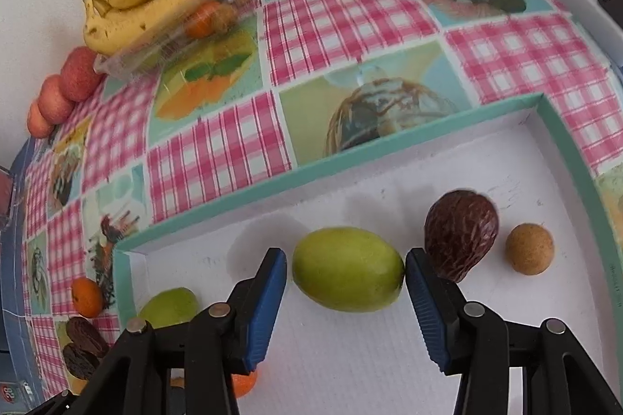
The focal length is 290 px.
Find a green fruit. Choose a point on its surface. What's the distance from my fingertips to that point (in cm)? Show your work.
Where the fingertips would meet: at (346, 260), depth ≈ 12.9 cm
Green fruit: at (346, 268), depth ≈ 10.4 cm
Forward = object depth - fingertip depth = 10.4 - 12.9 = -2.5 cm
Right of the fingertips ≈ 0.0 cm
Down from the fingertips ≈ -0.4 cm
Straight-line distance = sqrt(forward^2 + right^2 + down^2) = sqrt((-2.5)^2 + 0.0^2 + (-0.4)^2) = 2.5 cm
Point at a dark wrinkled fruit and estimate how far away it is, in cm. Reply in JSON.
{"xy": [461, 228], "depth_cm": 11.4}
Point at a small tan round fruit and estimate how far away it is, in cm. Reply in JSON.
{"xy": [529, 247], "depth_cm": 11.2}
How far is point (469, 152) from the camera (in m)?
0.152
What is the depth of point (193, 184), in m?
0.184
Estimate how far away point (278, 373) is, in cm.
13.5
